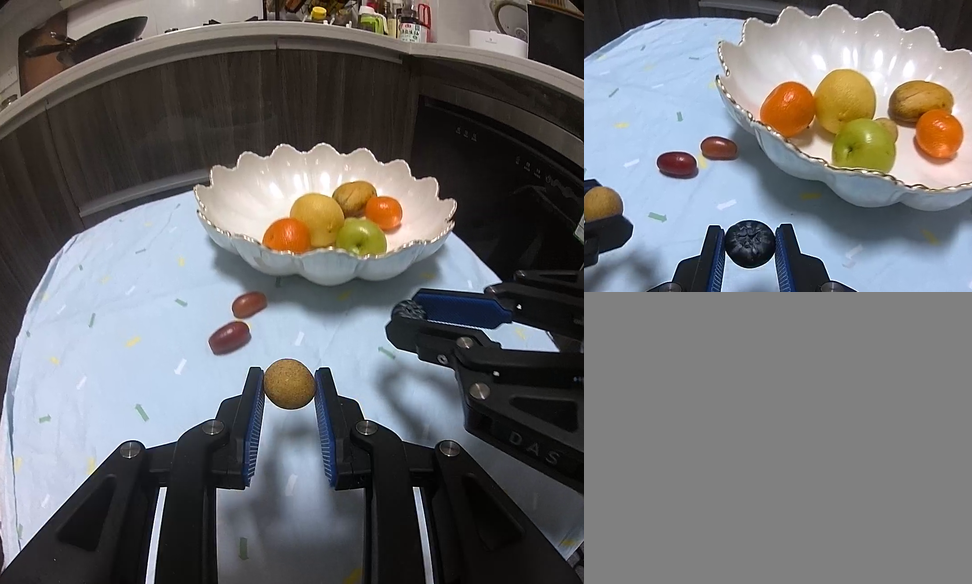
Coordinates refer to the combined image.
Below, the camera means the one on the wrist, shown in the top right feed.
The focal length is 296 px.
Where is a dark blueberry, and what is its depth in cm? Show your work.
Position in the image: (749, 244)
Endpoints: (749, 219), (749, 268)
Apparent span = 268 - 219 = 49 px
Actual span ~ 2.0 cm
Distance from the camera = focal length * actual span / apparent span = 296 * 2.0 / 49 = 12.1 cm
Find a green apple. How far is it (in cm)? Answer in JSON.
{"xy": [863, 146], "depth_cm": 18.8}
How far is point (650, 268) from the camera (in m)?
0.179
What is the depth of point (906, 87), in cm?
25.7
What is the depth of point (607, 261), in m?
0.181
